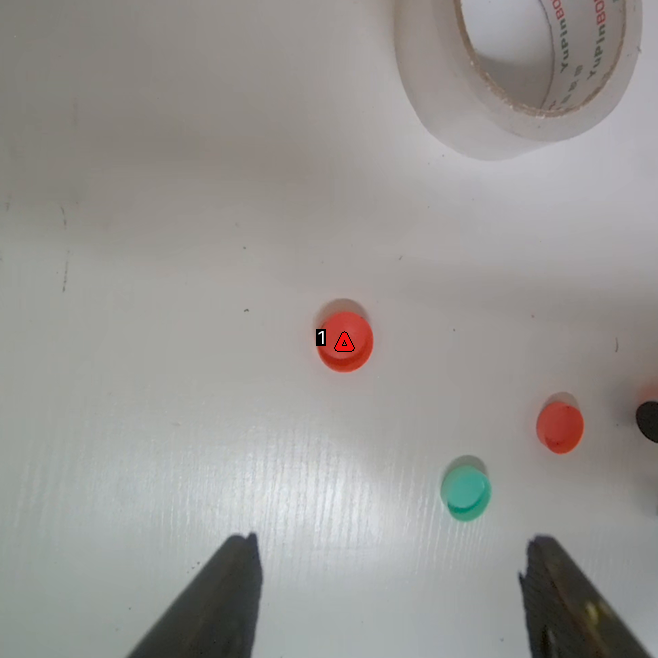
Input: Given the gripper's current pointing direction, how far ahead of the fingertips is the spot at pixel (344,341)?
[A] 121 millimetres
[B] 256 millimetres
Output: A
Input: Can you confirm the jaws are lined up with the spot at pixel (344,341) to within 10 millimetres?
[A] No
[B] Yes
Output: A
